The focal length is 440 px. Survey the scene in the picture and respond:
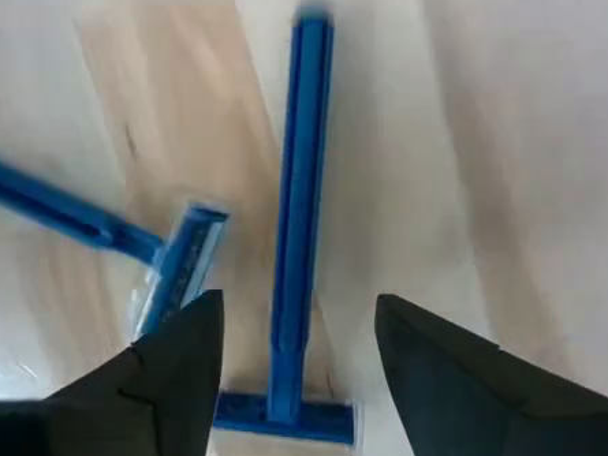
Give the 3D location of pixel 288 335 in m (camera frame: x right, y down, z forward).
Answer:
(-0.004, 0.028, 0.115)

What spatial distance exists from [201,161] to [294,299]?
45 millimetres

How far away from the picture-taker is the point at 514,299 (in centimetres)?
12.9

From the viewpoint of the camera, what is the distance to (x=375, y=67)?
0.12m

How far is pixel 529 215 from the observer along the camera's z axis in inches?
4.89

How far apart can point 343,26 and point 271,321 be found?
0.257 feet

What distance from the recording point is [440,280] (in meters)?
0.13

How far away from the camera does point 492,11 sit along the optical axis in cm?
11.4

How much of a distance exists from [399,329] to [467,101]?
0.208ft

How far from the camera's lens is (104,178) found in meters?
0.12

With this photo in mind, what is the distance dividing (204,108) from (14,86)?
55mm

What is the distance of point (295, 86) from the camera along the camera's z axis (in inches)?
4.28

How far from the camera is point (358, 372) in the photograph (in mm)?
131

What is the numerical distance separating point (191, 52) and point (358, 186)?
0.06 meters

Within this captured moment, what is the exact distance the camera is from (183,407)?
0.226ft

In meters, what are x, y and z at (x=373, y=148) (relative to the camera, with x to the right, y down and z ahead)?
(0.018, -0.021, 0.120)

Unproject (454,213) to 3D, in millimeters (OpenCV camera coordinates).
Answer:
(40, -4, 124)
